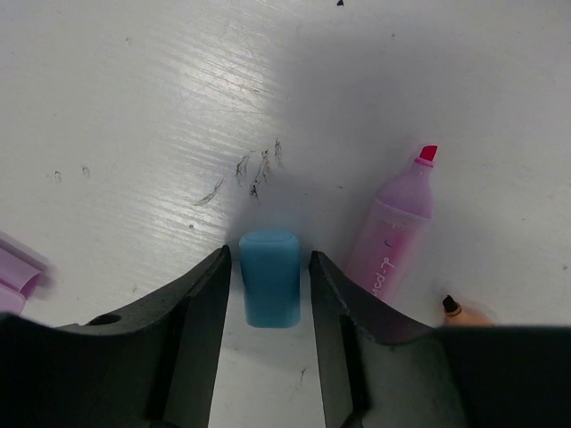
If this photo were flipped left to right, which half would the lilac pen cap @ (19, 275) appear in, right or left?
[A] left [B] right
[B]
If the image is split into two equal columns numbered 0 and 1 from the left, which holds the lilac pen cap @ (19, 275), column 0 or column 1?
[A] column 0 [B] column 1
[A]
